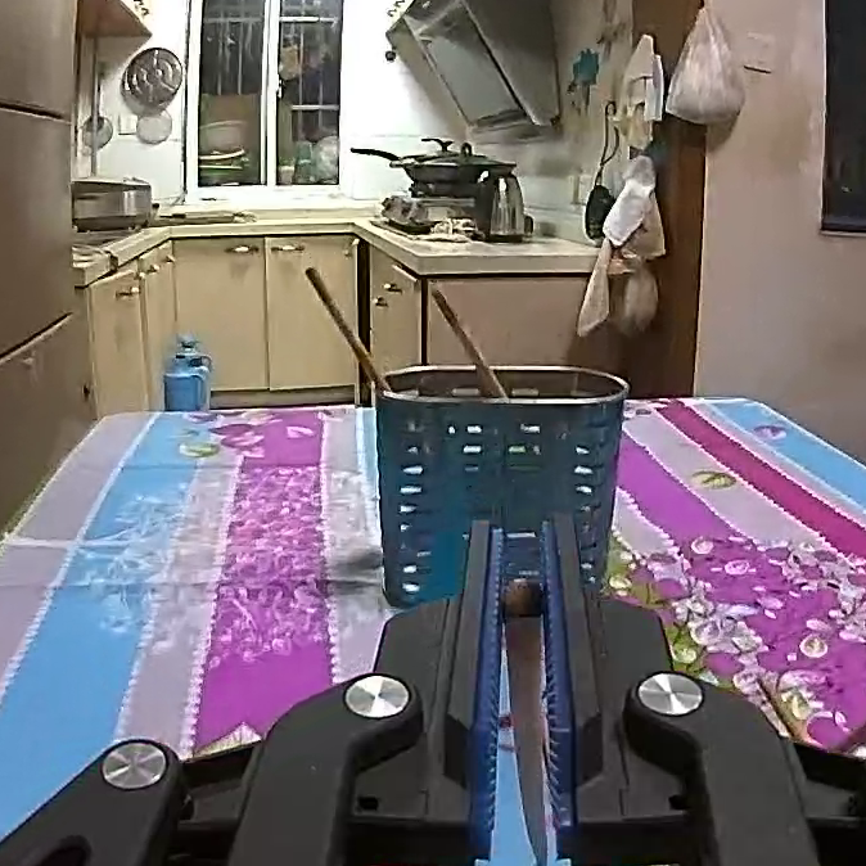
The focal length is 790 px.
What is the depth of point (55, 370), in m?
1.155
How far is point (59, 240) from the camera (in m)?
1.189
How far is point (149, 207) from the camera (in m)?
2.990
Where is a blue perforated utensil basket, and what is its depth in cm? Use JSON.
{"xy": [458, 458], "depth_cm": 45.6}
